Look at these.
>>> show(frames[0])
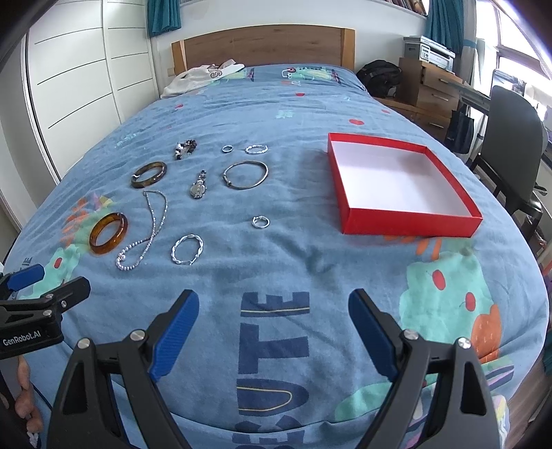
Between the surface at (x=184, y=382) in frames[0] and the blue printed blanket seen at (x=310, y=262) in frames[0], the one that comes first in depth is the surface at (x=184, y=382) in frames[0].
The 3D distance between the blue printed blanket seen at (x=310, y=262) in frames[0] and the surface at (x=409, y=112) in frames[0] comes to 177.1 cm.
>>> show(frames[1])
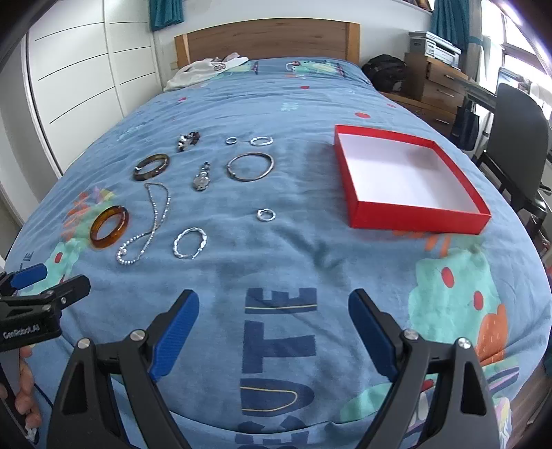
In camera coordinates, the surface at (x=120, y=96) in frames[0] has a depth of 103.8 cm.
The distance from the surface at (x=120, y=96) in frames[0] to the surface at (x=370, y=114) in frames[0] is 168.9 cm.
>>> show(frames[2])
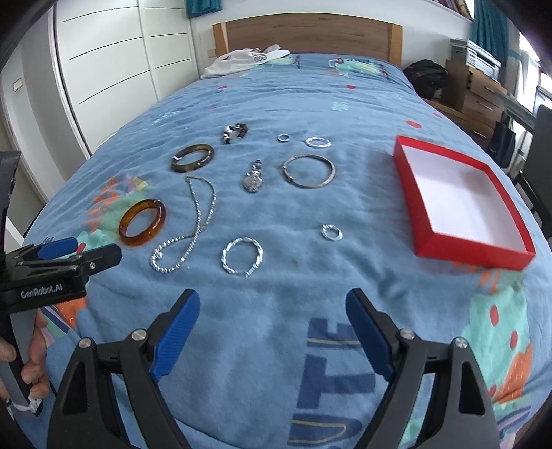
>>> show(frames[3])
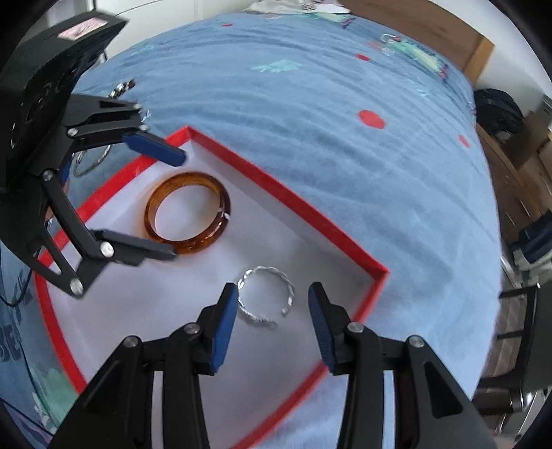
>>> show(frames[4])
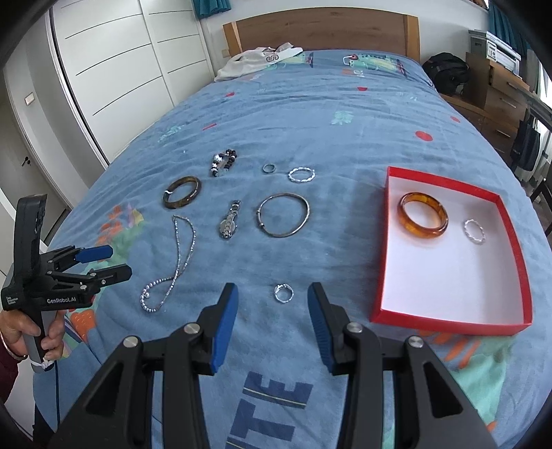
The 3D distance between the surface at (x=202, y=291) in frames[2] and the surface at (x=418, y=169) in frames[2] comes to 34.1 cm.
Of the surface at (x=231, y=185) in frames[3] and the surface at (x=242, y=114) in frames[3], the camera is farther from the surface at (x=242, y=114) in frames[3].
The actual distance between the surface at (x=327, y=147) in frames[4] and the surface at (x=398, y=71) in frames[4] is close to 106.0 cm.
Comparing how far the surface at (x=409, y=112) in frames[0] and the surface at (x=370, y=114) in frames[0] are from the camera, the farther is the surface at (x=409, y=112) in frames[0].
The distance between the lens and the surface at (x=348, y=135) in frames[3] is 21.9 cm.
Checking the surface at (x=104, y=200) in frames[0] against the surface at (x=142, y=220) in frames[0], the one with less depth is the surface at (x=142, y=220) in frames[0].
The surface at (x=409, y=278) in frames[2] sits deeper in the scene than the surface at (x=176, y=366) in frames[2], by 2.8 cm.
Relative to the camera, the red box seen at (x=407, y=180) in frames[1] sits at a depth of 27.1 cm.
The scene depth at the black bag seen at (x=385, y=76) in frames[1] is 111.0 cm.
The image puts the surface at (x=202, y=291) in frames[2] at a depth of 17.7 cm.
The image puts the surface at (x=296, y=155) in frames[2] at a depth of 29.2 cm.
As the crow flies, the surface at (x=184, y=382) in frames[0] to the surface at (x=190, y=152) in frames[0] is 38.5 cm.
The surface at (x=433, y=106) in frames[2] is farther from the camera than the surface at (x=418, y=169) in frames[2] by 73.7 cm.
